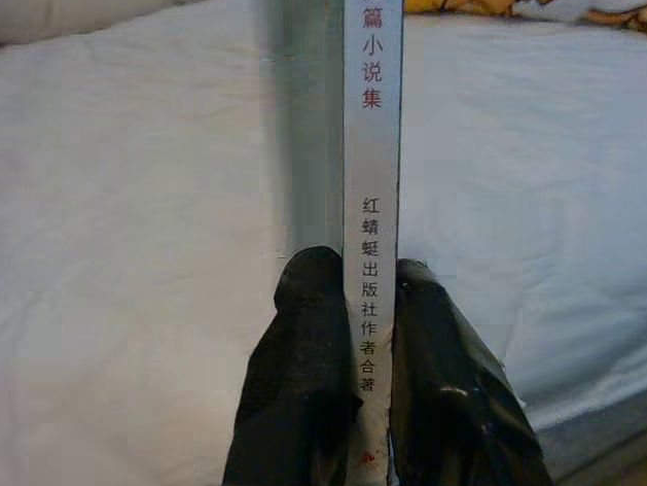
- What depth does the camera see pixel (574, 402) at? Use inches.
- 14.2 inches.
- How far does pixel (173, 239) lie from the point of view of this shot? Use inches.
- 17.0 inches.
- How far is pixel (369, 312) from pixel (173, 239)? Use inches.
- 15.4 inches.
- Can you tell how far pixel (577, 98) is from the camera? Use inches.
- 20.5 inches.
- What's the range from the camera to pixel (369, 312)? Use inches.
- 3.0 inches.
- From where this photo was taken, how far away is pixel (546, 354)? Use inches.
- 13.3 inches.
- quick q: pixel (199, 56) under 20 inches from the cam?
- Nope.
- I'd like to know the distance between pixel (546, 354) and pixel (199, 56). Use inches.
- 30.8 inches.
